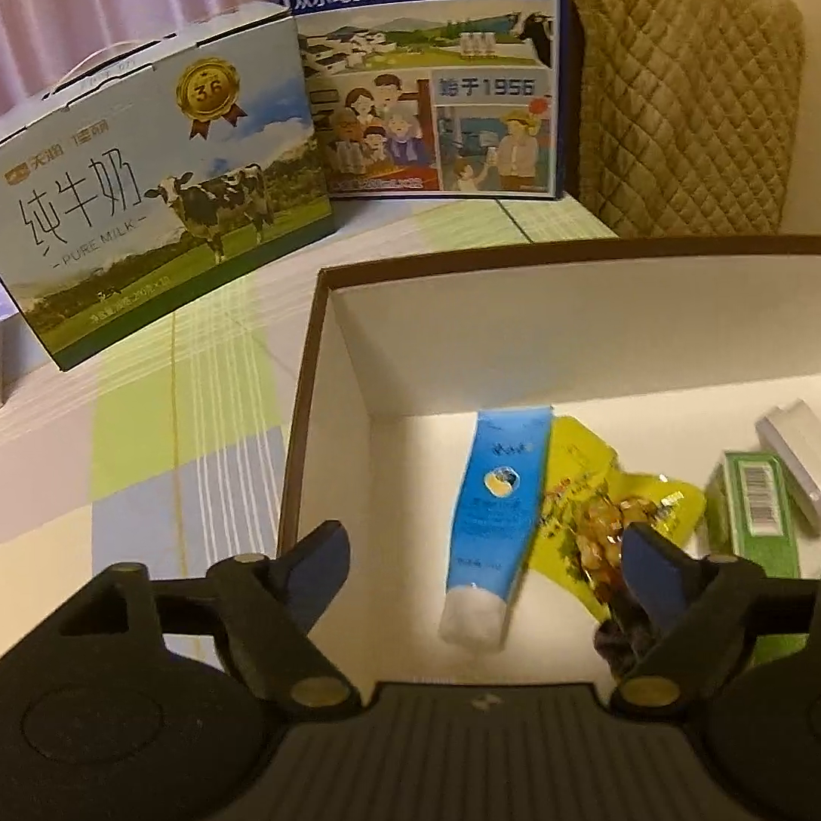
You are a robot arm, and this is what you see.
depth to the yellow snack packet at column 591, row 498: 27 cm
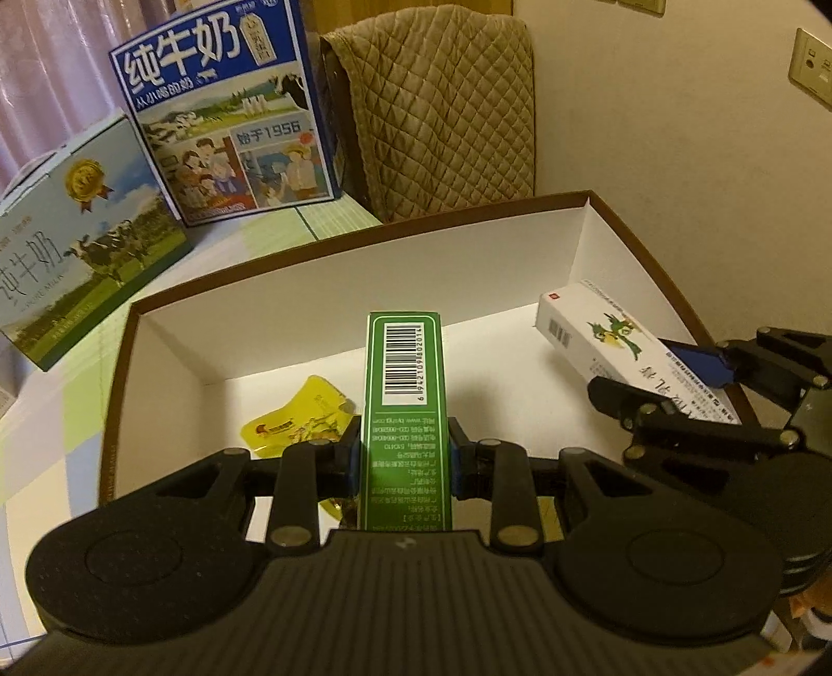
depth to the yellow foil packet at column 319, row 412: 28 cm
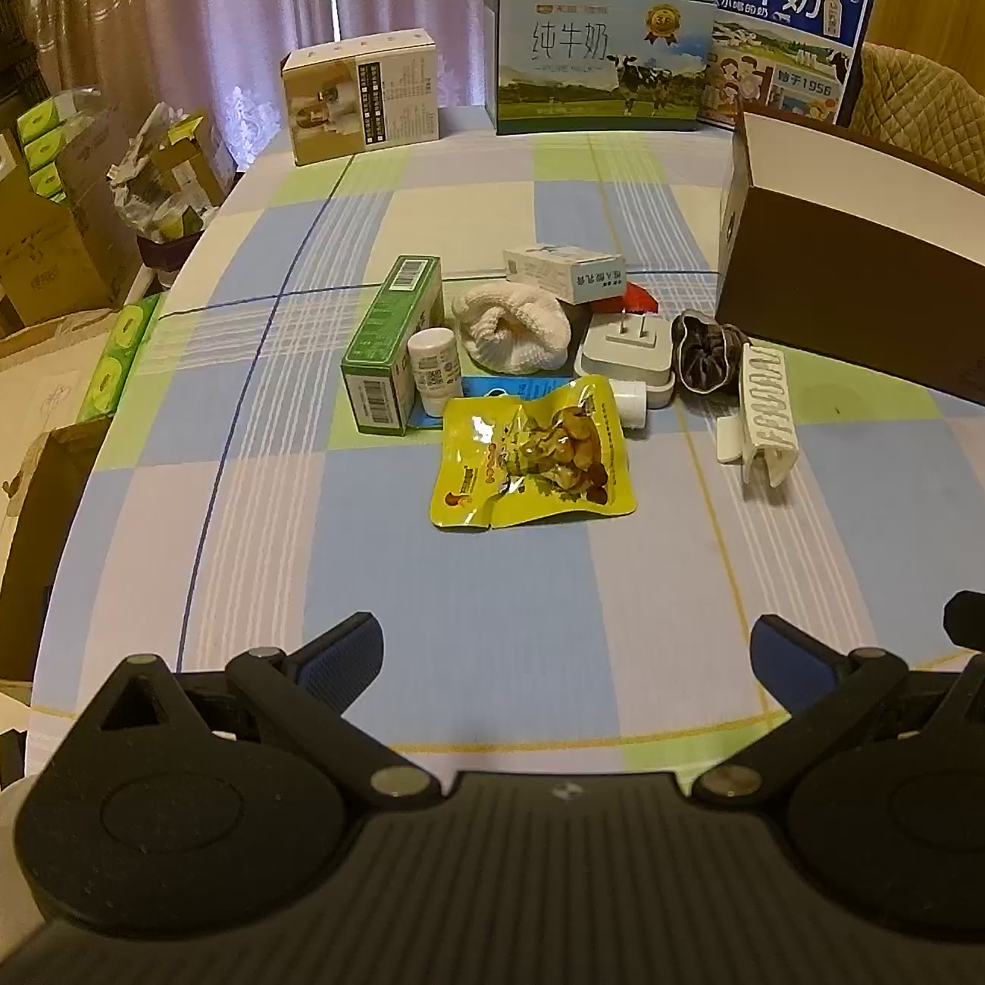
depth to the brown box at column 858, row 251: 32 cm
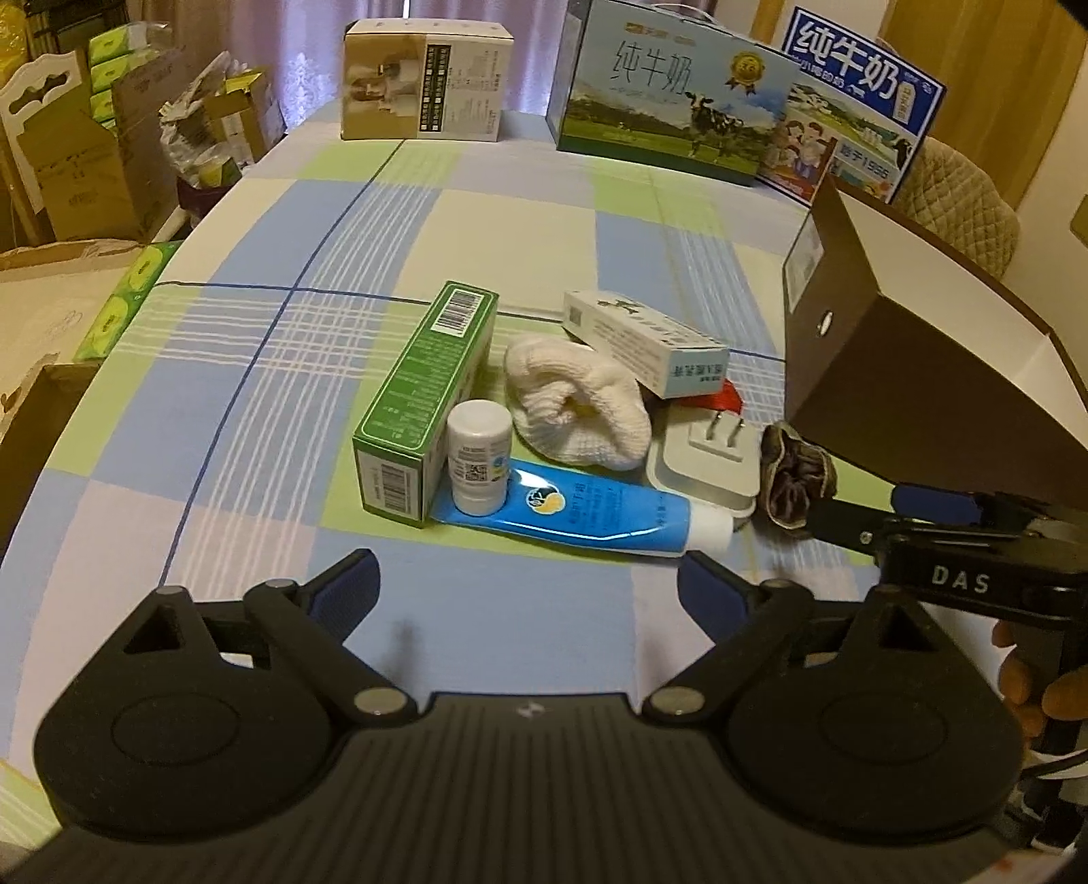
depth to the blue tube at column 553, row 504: 24 cm
